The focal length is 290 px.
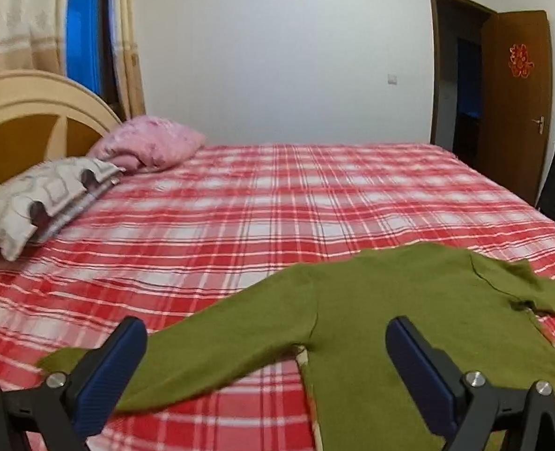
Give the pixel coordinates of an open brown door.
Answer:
[516,105]

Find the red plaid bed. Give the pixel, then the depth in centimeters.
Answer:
[255,216], 67.9 centimeters

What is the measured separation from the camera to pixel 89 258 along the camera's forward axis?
516 mm

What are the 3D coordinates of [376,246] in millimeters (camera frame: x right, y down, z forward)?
(207, 43, 571)

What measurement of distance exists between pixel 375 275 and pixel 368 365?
19.4 cm

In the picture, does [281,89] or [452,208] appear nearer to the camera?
[452,208]

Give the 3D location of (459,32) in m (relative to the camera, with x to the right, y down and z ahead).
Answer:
(2.821, -2.976, 2.967)

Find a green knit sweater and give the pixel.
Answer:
(368,322)

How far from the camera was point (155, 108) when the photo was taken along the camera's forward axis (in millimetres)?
1897

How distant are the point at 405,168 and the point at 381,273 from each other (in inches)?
30.93

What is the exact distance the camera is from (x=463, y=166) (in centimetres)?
113.6

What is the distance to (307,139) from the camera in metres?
2.232

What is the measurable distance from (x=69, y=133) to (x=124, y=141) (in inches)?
11.95

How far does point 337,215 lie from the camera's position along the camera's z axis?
2.280 ft

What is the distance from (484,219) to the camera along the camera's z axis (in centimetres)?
66.3

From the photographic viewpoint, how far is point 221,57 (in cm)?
184.6

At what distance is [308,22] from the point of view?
1.812m

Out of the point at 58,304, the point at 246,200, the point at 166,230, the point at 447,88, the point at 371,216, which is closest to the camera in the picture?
the point at 58,304

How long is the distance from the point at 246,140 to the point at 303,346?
203.3 cm

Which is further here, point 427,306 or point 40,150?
point 40,150
